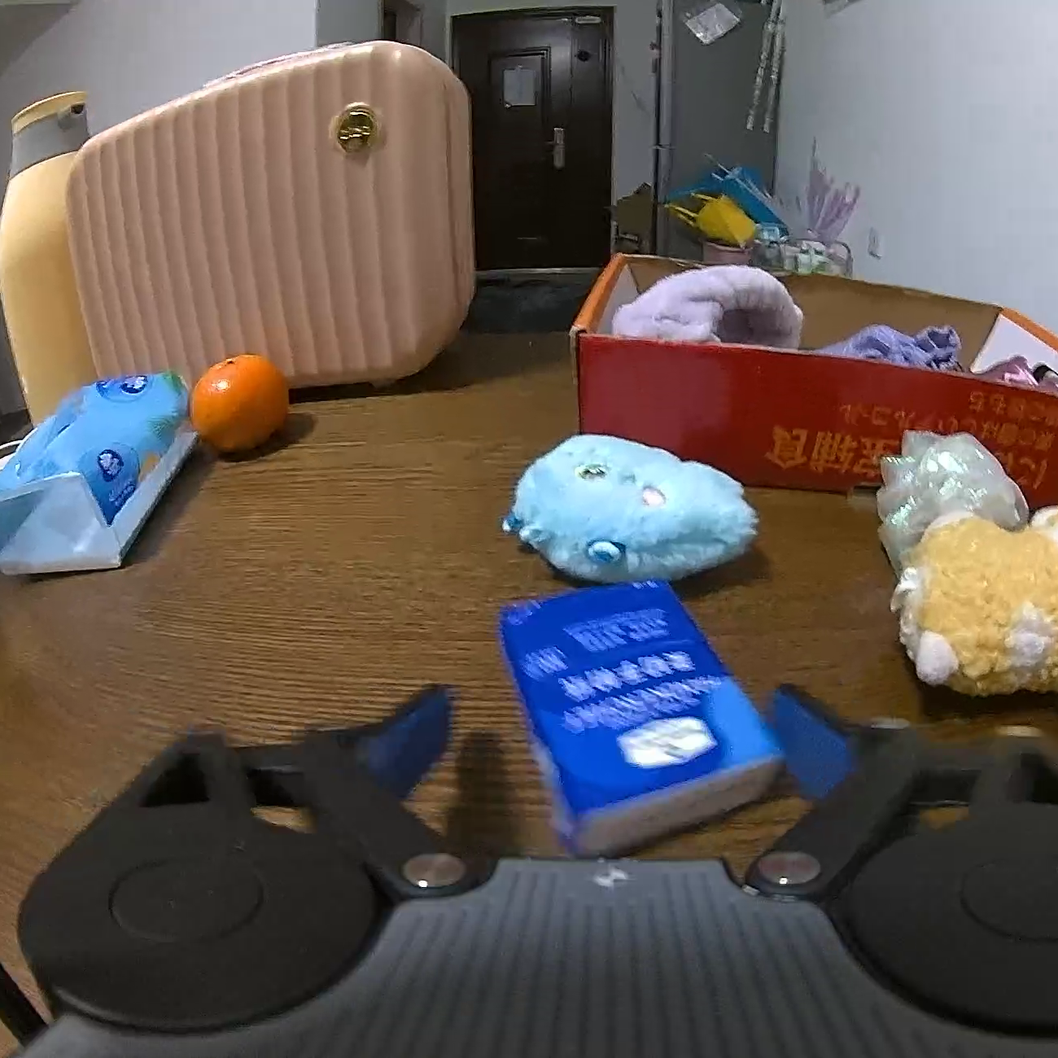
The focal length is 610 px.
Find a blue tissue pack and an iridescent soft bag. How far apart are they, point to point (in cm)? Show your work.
Blue tissue pack: at (638, 713), depth ≈ 14.4 cm
Iridescent soft bag: at (943, 485), depth ≈ 20.4 cm
Difference in the image plane ≈ 13.3 cm
Depth difference = 20.4 − 14.4 = 6.0 cm
Distance = √(difference in the image plane² + depth difference²) = √(13.3² + 6.0²) = 14.6 cm
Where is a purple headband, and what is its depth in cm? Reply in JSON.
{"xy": [711, 306], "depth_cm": 24.7}
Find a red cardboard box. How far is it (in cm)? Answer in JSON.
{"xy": [780, 424], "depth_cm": 26.2}
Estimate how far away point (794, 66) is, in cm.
193.2
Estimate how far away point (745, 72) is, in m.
2.13
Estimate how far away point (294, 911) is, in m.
0.05
